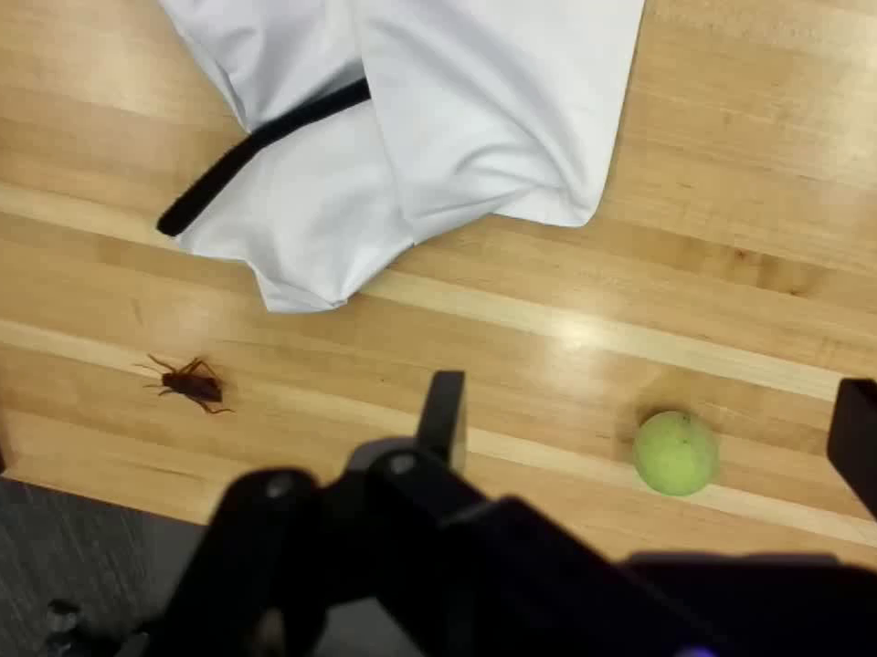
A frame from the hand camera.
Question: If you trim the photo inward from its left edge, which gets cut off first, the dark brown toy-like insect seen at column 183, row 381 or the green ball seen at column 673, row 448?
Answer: the dark brown toy-like insect

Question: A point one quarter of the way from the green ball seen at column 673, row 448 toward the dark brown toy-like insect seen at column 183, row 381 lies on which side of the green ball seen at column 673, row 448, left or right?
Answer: left

